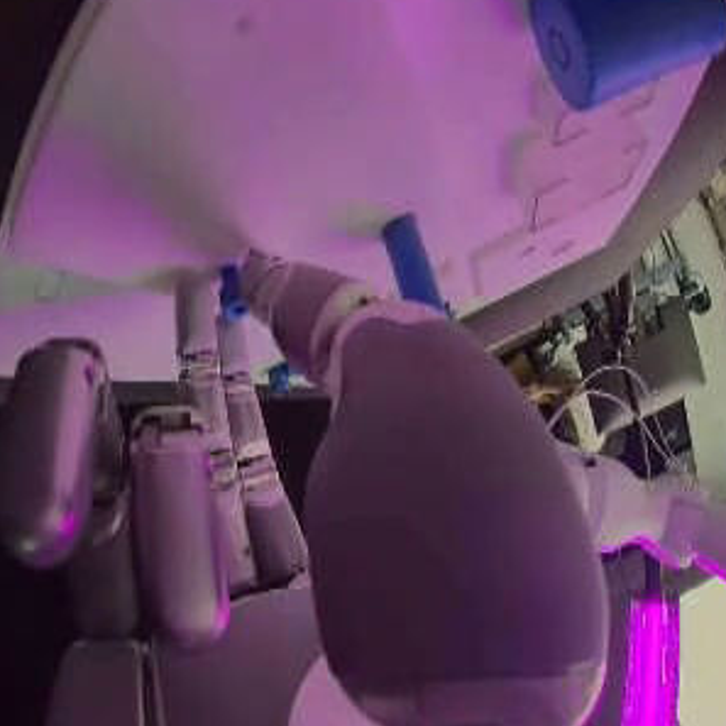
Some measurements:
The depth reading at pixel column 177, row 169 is eight centimetres.
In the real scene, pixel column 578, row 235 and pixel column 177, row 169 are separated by thirty centimetres, point to point.
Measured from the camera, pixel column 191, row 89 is seven centimetres away.
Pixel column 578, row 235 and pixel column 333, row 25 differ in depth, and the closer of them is pixel column 333, row 25.
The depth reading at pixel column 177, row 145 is eight centimetres.
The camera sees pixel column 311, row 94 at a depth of eight centimetres.
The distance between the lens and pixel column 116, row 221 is nine centimetres.
